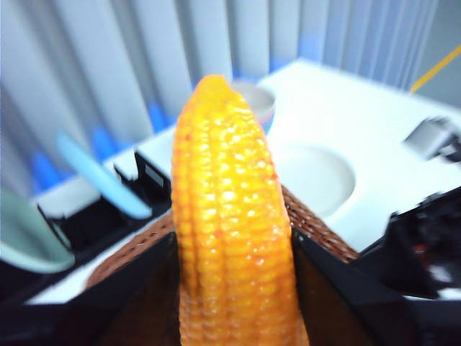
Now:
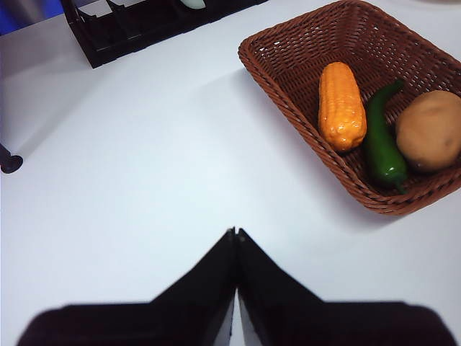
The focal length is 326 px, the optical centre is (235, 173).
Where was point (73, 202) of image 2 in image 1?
out of view
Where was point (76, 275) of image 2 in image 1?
out of view
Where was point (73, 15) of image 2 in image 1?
out of view
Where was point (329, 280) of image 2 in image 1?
out of view
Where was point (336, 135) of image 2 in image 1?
out of view
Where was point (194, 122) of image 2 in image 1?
out of view
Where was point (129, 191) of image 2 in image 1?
out of view
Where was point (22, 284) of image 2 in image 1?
out of view
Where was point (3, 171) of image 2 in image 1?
out of view
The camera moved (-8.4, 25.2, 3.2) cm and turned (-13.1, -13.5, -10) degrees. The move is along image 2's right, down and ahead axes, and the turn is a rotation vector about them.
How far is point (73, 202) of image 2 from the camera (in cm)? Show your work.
Same point in image 1: out of view, so can't triangulate
Depth ≈ 39.8 cm
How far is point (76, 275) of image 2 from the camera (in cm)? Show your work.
Same point in image 1: out of view, so can't triangulate
Depth ≈ 34.4 cm
